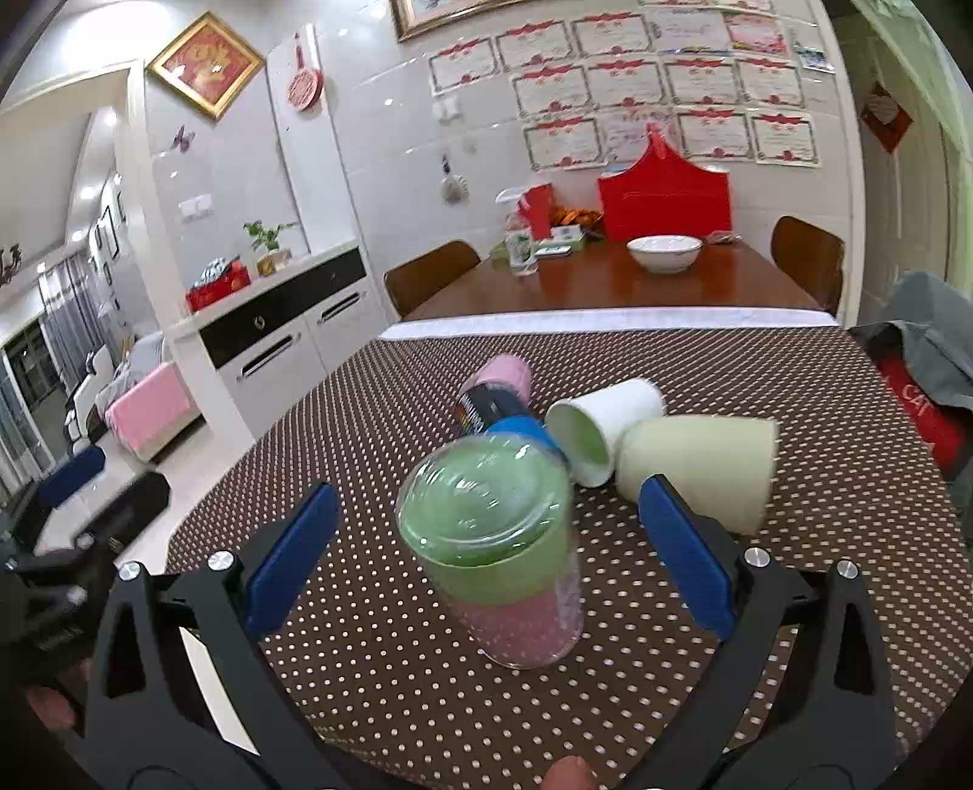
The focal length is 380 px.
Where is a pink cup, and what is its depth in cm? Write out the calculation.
Position in the image: (505, 369)
Edges: (476, 372), (531, 382)
Span in the image = sqrt((531 - 476)^2 + (382 - 372)^2) = 56 px
Actual span: about 5.8 cm
Distance = focal length * actual span / span in the image = 380 * 5.8 / 56 = 39.4 cm
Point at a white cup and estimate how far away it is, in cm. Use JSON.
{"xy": [717, 462], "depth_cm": 19.5}
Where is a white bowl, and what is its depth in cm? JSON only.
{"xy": [657, 253], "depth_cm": 69.3}
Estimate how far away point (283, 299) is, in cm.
124.8
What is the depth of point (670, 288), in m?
0.639
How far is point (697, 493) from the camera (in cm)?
20.2
